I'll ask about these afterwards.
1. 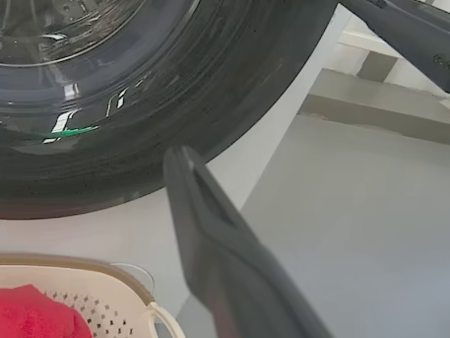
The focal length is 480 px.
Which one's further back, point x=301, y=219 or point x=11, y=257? point x=301, y=219
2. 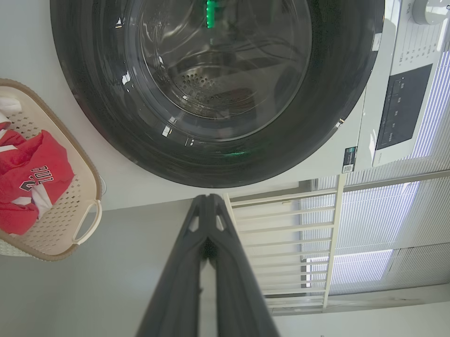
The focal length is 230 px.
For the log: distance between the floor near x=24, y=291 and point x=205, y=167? 46.2 centimetres
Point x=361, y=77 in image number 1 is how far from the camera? 197.0 centimetres
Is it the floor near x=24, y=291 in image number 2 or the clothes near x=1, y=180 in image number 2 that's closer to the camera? the clothes
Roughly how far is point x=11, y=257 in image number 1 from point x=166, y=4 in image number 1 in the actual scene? 31.8 centimetres
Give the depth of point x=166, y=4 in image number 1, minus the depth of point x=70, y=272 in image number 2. -13.9 centimetres
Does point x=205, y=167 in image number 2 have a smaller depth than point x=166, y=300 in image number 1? yes
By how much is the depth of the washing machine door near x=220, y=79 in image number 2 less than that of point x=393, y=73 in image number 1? 154.3 centimetres
